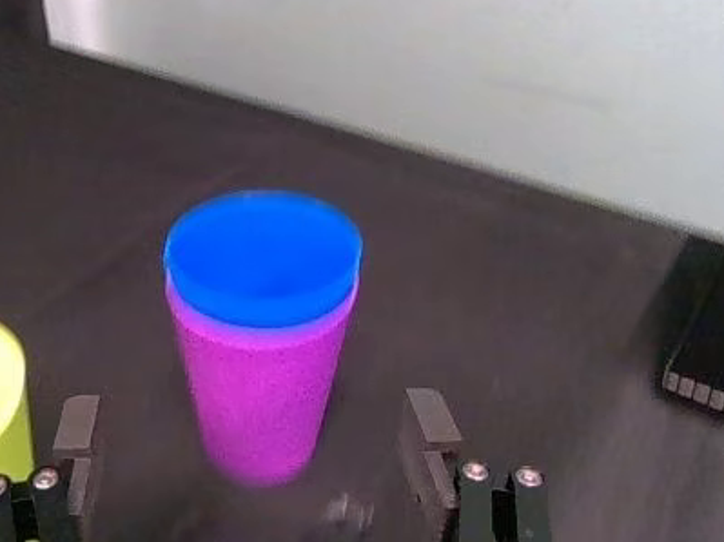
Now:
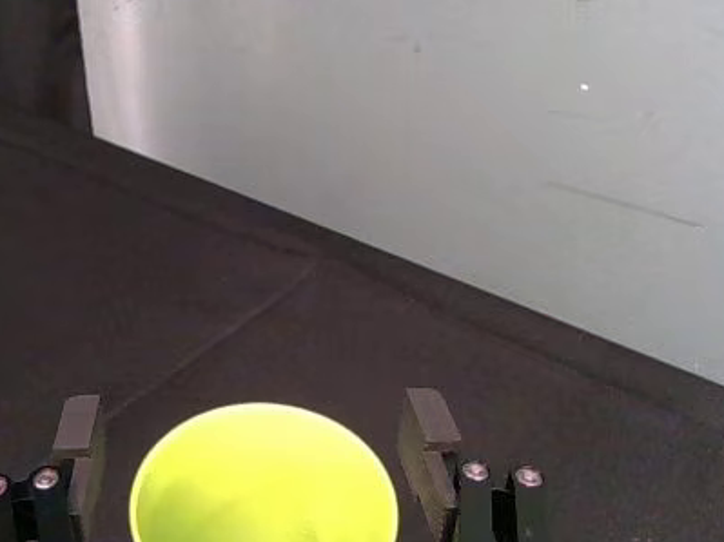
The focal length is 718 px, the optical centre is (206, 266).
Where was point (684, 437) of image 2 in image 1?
[584, 247]
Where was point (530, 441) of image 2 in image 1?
[461, 256]
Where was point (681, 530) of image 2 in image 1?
[578, 307]
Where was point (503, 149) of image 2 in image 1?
[440, 48]
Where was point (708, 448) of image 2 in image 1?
[602, 253]
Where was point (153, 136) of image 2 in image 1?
hidden
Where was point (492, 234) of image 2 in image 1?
[432, 130]
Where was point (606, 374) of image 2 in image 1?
[524, 206]
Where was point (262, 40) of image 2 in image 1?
out of view
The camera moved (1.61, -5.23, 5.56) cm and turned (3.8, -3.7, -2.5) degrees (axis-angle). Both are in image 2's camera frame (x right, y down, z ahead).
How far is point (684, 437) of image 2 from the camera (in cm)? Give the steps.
Same point in image 1: (584, 247)
Lens distortion: small
With the camera's turn undone = (584, 247) rotated by (-3.8, 3.7, 2.5) degrees = (645, 313)
Parallax in y = 313 - 437 = -124 px
Pixels from centre = 313 - 266 = 47 px
Depth = (focal length · move down - pixels from centre · move ahead) / parallax = (718 · (-5.23) - 47 · 5.56) / (-124) = (-3755.14 - 261.32) / (-124) = -4016.46 / (-124) = 32.4 cm
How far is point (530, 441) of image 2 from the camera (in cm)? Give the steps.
Same point in image 1: (461, 256)
Lens distortion: small
With the camera's turn undone = (461, 256) rotated by (-3.8, 3.7, 2.5) degrees = (514, 316)
Parallax in y = 316 - 441 = -125 px
Pixels from centre = 316 - 266 = 50 px
Depth = (focal length · move down - pixels from centre · move ahead) / parallax = (718 · (-5.23) - 50 · 5.56) / (-125) = (-3755.14 - 278) / (-125) = -4033.14 / (-125) = 32.3 cm
